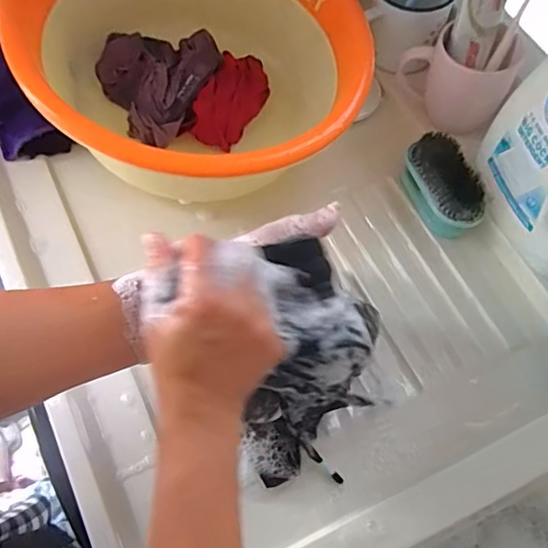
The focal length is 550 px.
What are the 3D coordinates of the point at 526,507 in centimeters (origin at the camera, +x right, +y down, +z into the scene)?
(26.3, 24.4, 54.6)

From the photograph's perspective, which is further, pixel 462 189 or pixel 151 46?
pixel 151 46

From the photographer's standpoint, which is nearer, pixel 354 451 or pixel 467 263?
pixel 354 451

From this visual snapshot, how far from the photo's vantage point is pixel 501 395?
20.22 inches

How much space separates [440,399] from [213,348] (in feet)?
0.92

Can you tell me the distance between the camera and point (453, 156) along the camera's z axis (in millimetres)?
595

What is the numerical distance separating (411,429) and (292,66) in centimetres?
45.9

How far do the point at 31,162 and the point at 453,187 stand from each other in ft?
1.53

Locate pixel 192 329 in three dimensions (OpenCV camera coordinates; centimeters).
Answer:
(-4.8, 3.5, 32.6)

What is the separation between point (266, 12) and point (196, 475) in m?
0.55

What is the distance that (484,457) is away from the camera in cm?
47.7

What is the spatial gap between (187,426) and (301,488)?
191 mm

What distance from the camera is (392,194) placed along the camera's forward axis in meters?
0.62

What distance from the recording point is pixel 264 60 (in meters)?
0.71

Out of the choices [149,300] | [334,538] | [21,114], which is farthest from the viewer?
[21,114]

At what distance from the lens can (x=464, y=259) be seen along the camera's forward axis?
59.6 cm

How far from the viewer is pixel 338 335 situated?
39.3 cm

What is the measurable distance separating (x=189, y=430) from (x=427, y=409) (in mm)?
271

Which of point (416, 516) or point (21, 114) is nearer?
point (416, 516)

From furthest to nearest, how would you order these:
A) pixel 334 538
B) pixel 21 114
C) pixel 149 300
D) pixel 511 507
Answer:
pixel 21 114 → pixel 511 507 → pixel 334 538 → pixel 149 300

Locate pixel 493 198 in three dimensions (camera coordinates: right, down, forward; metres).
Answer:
(0.227, -0.074, 0.576)

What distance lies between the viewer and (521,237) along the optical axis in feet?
1.80

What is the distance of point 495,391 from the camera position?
0.52 meters
